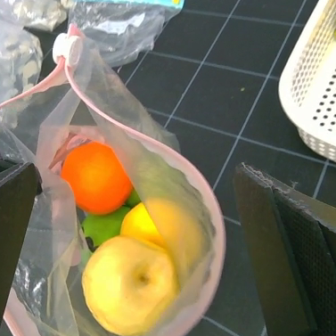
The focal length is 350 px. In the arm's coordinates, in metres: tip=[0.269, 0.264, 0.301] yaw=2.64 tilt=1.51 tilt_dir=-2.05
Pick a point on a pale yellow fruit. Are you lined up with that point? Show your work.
Pale yellow fruit: pixel (127, 285)
Spot straight below the gripper: (222, 302)
Error right in the image ≈ -0.045 m
Error up in the image ≈ -0.016 m (measured in the arm's xy plane; from this camera angle, the point appears above the landing spot)
Image right, in the arm's axes = (cos(yaw), sin(yaw)) = (cos(2.64), sin(2.64)) = (-0.877, 0.481)
Image up, in the arm's axes = (-sin(yaw), cos(yaw)) = (-0.481, -0.877)
Move = error right × image right + error up × image up = -0.045 × (-0.877, 0.481) + (-0.016) × (-0.481, -0.877) = (0.047, -0.008) m
Target = tip + move = (0.269, 0.264) + (0.047, -0.008) = (0.316, 0.256) m
Distance to move = √(0.047² + (-0.008)²) = 0.048 m
Lined up (within 0.02 m)? 0.048 ≥ 0.02, so no
